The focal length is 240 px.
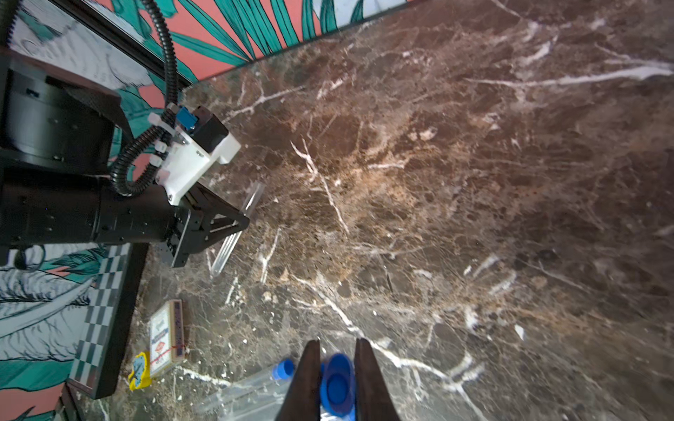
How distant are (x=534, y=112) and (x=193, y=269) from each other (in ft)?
1.56

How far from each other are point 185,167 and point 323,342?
0.689 feet

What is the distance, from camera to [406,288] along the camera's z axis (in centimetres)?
21.7

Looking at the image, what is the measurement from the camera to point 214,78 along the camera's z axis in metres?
0.54

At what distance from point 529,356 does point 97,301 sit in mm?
708

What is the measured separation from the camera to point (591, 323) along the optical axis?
15.3cm

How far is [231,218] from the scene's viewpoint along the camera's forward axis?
0.930 feet

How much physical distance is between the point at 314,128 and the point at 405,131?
132 millimetres

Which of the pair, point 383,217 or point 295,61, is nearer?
point 383,217

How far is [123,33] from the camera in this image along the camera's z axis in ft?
1.73

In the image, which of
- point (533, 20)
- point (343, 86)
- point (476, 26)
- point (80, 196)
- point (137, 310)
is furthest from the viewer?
point (137, 310)

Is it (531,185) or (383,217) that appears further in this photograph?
(383,217)

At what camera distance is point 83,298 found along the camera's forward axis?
0.54 m

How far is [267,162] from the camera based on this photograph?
1.198 ft

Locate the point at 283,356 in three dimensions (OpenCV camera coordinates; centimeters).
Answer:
(-5.6, 14.6, 26.4)

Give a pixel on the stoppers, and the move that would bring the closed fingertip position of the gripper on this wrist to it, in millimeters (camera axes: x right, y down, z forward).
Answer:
[337,386], offset (1, 2, -16)

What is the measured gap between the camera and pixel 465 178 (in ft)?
0.70

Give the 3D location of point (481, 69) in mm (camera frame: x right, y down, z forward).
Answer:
(146, -135, 232)

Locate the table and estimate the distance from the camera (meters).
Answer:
[474, 182], 0.210 meters
